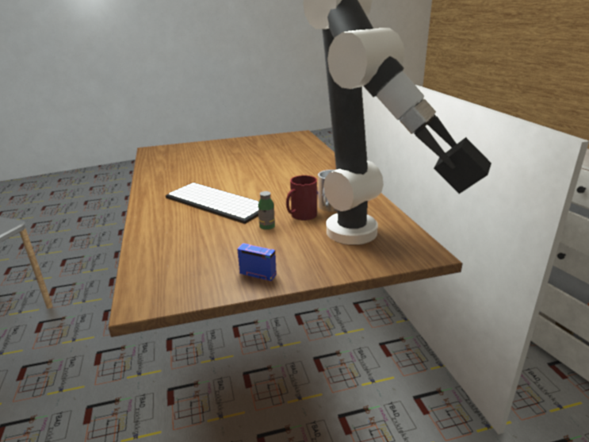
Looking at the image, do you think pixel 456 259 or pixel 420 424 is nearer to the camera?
pixel 456 259

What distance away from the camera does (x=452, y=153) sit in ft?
2.901

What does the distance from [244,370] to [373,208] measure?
85.0cm

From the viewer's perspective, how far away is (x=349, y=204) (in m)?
1.114

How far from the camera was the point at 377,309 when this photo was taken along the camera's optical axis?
2.049m

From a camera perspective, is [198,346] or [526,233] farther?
[198,346]

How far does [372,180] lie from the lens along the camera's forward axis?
1.134m

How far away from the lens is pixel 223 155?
188.6 cm

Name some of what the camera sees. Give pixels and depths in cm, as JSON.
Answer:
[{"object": "keyboard", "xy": [216, 202], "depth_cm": 140.1}, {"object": "bottle", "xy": [265, 211], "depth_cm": 123.6}, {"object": "box", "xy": [464, 165], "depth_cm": 88.1}]

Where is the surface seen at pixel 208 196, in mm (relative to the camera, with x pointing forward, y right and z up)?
(1453, -285, 82)

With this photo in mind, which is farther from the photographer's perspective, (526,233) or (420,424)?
(420,424)

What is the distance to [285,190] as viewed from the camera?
4.976 feet

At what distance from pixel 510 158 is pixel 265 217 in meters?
0.701

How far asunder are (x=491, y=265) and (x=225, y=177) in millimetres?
965

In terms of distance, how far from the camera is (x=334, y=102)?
1.070 m

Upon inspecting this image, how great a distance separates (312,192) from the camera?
127.9cm

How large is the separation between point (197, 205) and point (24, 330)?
121.8cm

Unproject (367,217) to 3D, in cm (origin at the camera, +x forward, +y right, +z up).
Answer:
(124.2, 20.6, 1.1)
